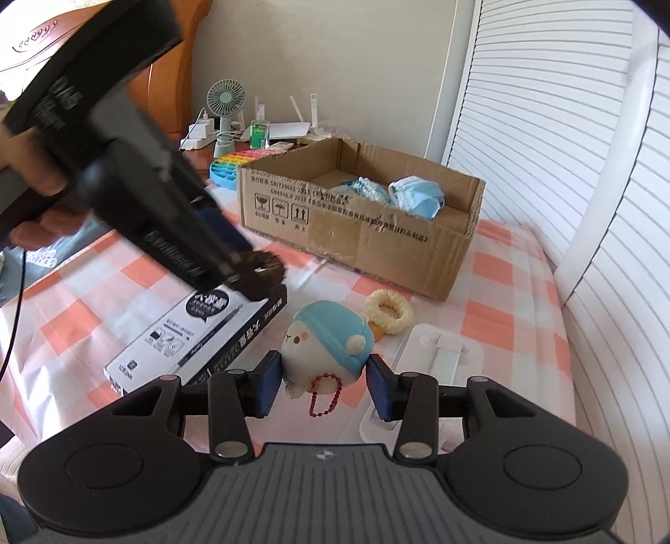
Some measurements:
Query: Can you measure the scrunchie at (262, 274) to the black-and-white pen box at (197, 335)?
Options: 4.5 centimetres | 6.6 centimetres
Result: 6.6 centimetres
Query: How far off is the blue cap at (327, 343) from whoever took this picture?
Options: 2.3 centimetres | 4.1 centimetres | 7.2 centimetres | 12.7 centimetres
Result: 12.7 centimetres
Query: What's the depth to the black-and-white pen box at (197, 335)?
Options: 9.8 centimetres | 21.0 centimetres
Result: 21.0 centimetres
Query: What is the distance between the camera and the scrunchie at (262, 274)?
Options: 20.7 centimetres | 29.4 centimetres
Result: 20.7 centimetres
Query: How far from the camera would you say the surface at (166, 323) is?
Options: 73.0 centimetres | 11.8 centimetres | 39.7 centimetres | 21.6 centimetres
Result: 21.6 centimetres
